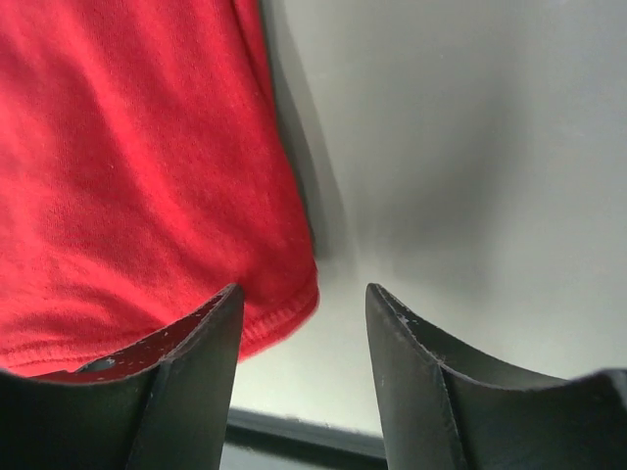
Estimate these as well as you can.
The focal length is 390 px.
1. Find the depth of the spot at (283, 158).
Estimated at 14.1cm.
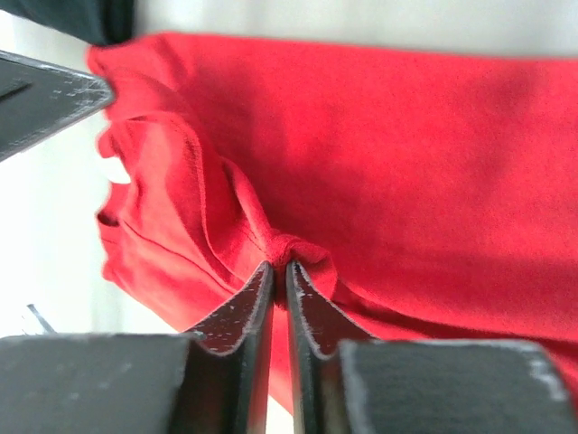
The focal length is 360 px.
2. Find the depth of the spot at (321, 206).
Estimated at 19.4cm.
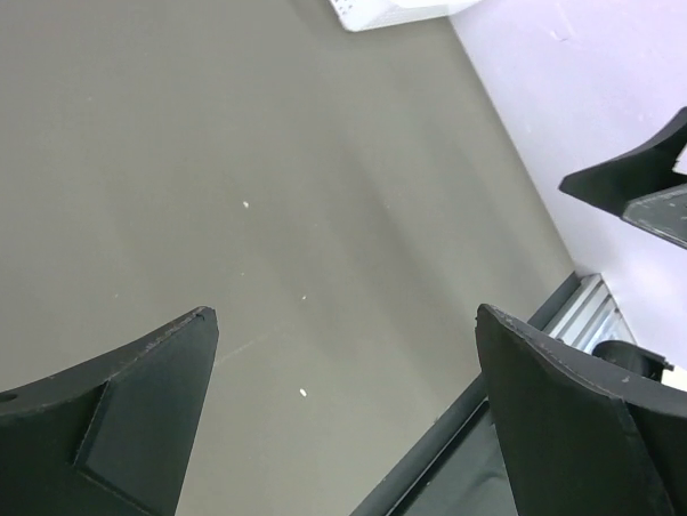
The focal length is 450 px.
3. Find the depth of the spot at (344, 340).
Estimated at 45.5cm.
